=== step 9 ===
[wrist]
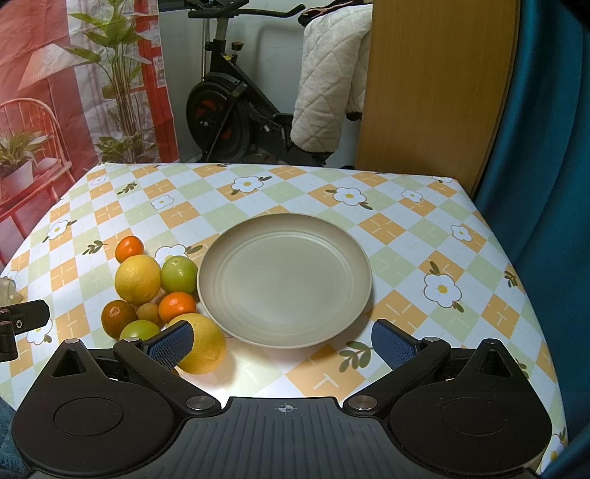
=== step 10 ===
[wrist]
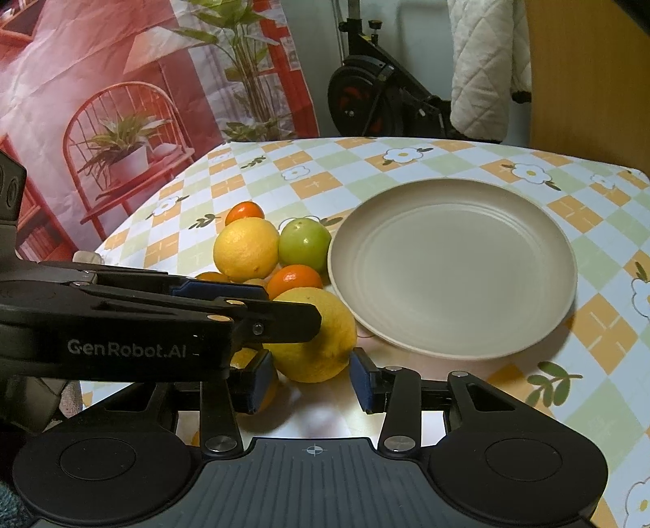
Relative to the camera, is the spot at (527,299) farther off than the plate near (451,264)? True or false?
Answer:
false
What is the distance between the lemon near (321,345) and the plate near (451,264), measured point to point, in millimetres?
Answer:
Estimated: 130 millimeters.
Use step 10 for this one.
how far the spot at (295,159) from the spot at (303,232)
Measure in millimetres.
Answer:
About 272 millimeters, straight-line.
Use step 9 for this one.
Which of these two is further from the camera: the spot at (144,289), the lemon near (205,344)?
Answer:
The spot at (144,289), by depth.
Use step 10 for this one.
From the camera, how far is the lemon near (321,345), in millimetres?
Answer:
Its depth is about 158 millimeters.
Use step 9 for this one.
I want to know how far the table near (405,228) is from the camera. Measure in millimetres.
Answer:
Estimated at 388 millimeters.
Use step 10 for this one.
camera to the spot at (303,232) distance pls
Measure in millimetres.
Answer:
The depth is 235 millimeters.
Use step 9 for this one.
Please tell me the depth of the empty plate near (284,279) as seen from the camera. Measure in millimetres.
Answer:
Close to 321 millimeters.
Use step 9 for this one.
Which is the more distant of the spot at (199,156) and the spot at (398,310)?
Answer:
The spot at (199,156), it's more distant.
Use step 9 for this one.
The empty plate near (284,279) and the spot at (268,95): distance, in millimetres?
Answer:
It comes to 1333 millimeters.
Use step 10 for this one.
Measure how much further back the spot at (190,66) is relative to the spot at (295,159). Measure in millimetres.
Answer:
My estimate is 283 millimeters.
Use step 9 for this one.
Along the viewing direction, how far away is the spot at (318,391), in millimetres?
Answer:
It's 233 millimeters away.
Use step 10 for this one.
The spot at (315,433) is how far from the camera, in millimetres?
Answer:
It's about 164 millimeters away.
